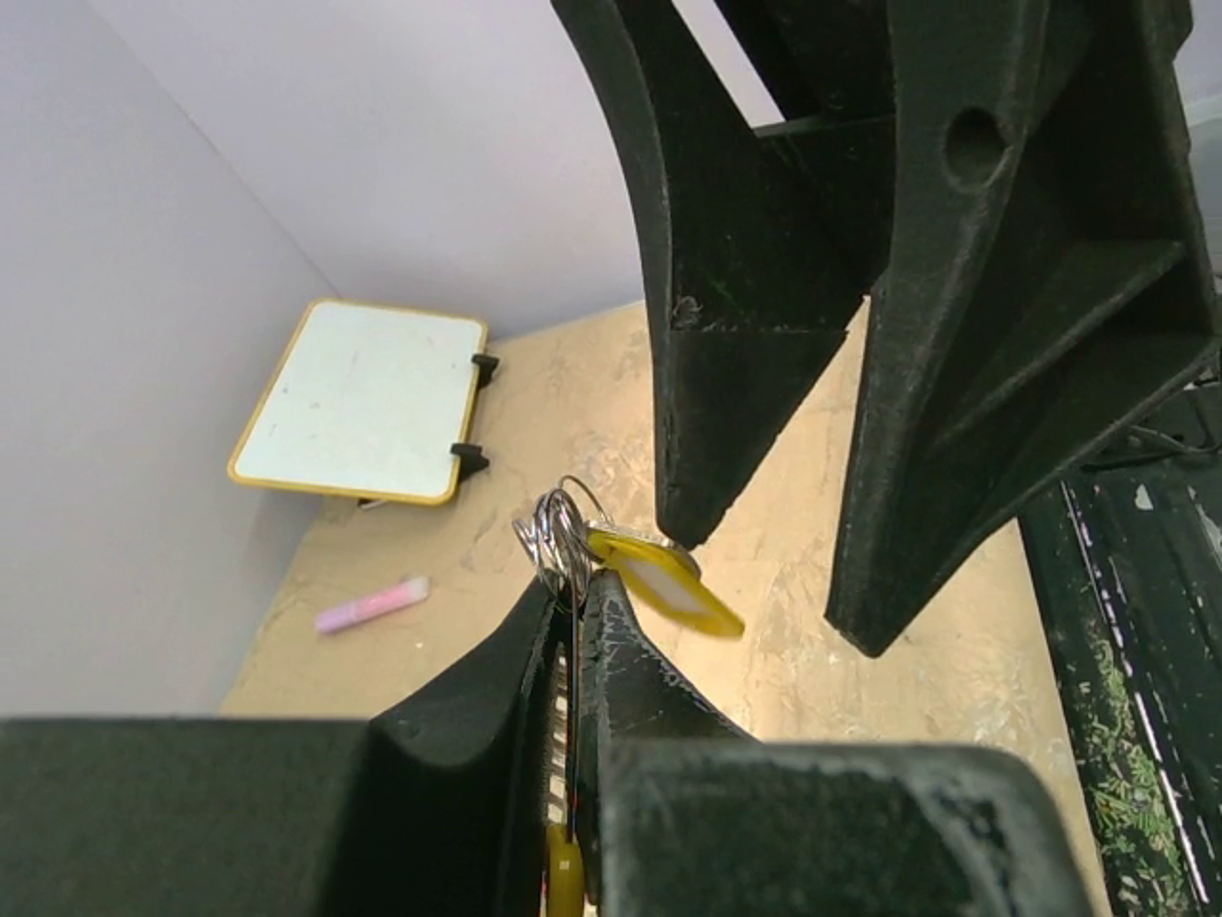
The longer of the small whiteboard at (x=363, y=411) and the yellow tag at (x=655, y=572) in real life is the small whiteboard.
The small whiteboard at (x=363, y=411) is placed, relative to the yellow tag, to the left in this shot.
Pushing the yellow tag to the small whiteboard at (x=363, y=411) moves it, in depth from the camera, farther
Toward the yellow tag, the small whiteboard at (x=363, y=411) must move in the image in this vertical direction: down.
